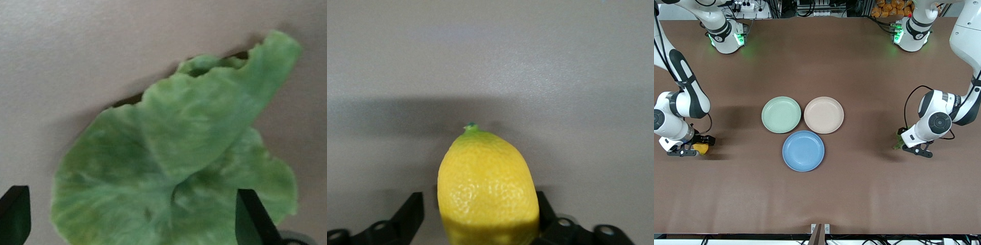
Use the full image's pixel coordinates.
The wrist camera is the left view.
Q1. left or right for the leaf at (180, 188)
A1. Right, I think.

